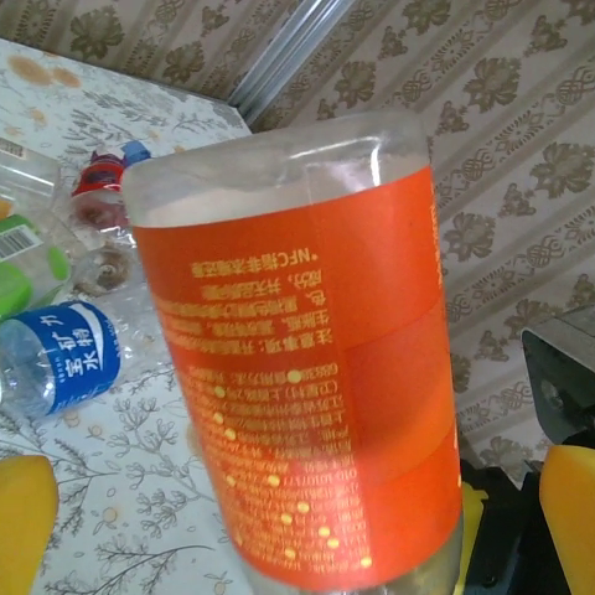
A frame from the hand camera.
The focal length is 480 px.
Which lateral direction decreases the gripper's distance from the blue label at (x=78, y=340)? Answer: Left
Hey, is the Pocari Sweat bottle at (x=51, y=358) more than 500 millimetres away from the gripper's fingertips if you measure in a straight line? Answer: No
